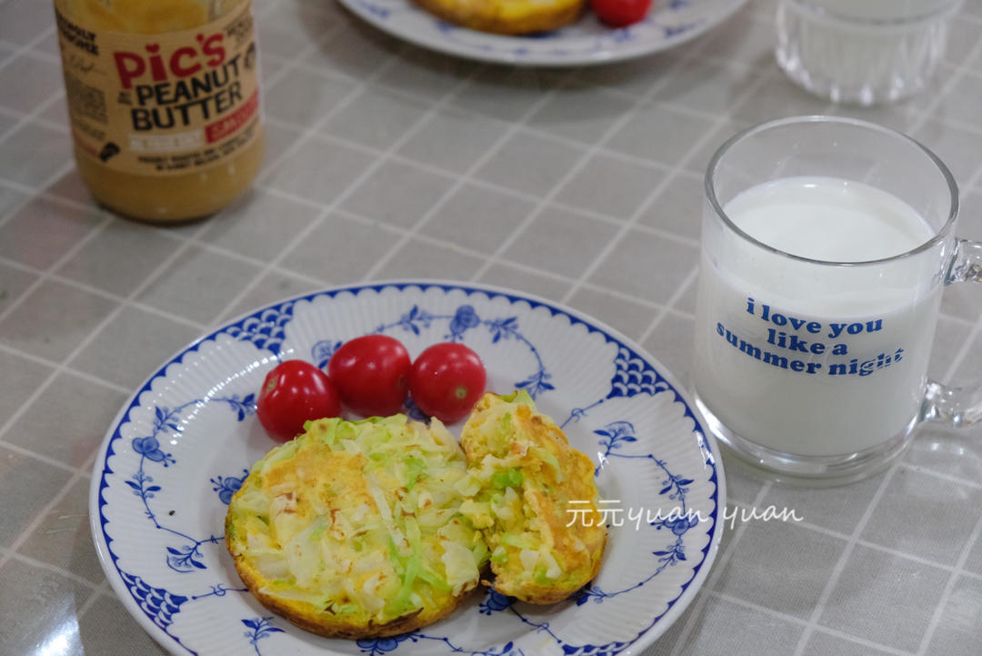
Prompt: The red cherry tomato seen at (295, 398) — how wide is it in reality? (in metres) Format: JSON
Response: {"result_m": 0.030}

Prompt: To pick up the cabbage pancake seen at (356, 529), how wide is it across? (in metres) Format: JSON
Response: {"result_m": 0.082}

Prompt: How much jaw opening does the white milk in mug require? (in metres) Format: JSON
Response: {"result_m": 0.084}

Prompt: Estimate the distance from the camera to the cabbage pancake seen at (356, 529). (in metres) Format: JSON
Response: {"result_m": 0.596}

